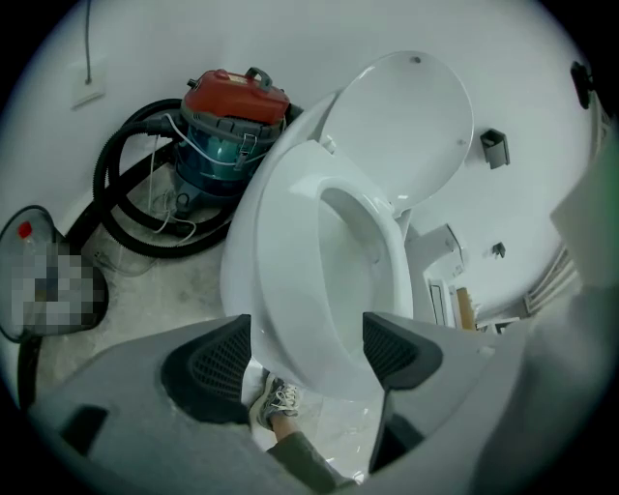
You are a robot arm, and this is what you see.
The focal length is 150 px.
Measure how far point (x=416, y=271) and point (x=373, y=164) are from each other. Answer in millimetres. Straight line: 640 millimetres.
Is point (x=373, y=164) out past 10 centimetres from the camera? Yes.
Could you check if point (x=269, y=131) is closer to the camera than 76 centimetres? Yes.
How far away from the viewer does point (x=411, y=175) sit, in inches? Roughly 13 inches from the viewpoint.
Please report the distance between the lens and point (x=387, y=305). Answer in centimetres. Close to 26 centimetres.
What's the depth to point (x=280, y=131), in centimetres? 39 centimetres from the camera.
